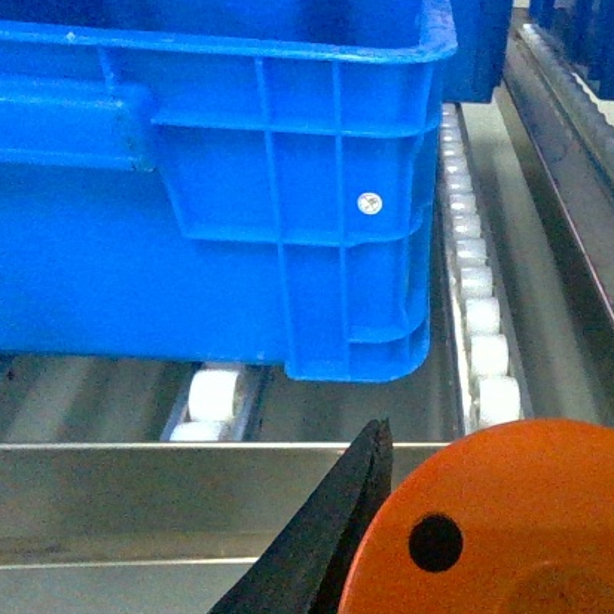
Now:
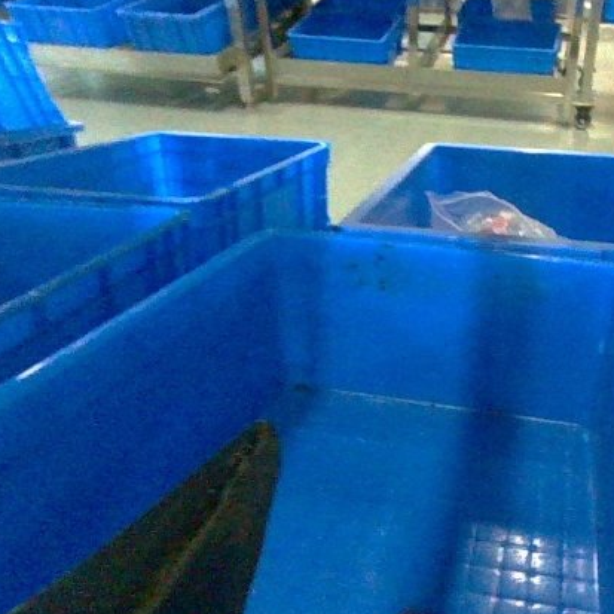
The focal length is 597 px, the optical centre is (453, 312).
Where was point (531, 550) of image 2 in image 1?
hidden
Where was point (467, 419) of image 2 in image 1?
hidden
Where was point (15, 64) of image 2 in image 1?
out of view
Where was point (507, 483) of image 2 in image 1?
hidden
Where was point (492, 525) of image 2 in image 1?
hidden
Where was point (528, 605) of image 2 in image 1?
hidden
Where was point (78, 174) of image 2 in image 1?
out of view
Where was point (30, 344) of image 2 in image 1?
out of view
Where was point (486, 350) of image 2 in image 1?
[315, 32]
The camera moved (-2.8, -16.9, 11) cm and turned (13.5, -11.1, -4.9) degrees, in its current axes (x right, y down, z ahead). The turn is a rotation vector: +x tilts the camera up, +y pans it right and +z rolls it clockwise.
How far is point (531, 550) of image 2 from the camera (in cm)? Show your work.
In image 1: hidden, so can't triangulate
Depth by eye ≈ 41.0 cm
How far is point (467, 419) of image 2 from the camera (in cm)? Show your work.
In image 1: hidden, so can't triangulate
Depth by eye ≈ 53.3 cm
